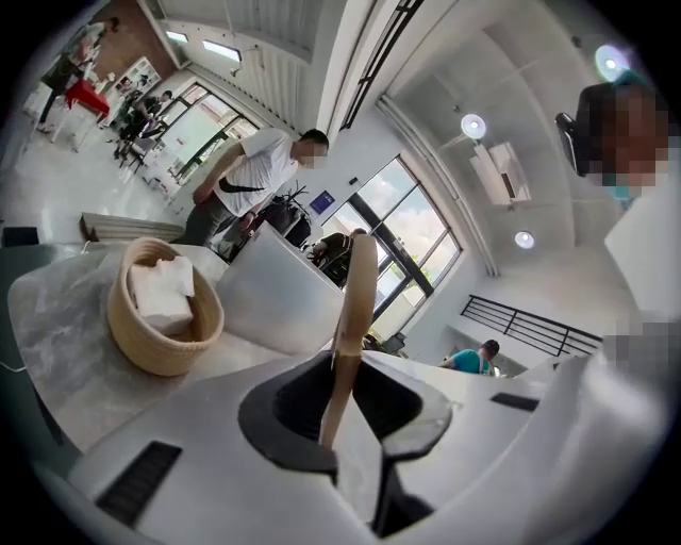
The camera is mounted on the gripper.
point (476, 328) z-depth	369.8cm
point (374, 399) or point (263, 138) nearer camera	point (374, 399)
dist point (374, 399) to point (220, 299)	33.9cm
